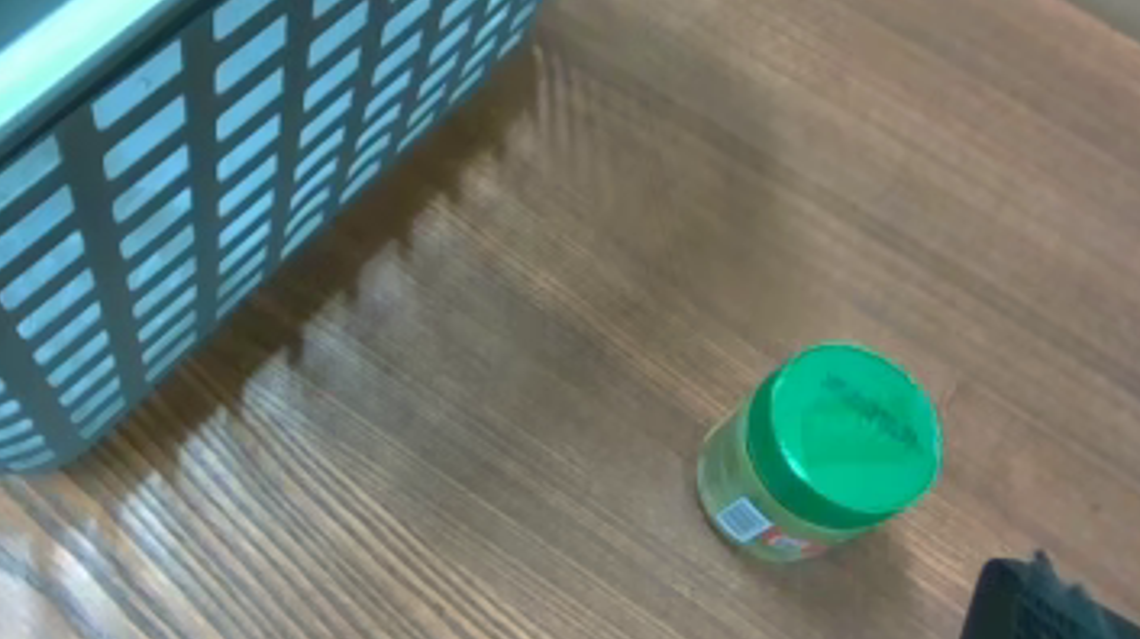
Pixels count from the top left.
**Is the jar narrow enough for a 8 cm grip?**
yes

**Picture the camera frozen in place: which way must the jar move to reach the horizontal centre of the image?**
left

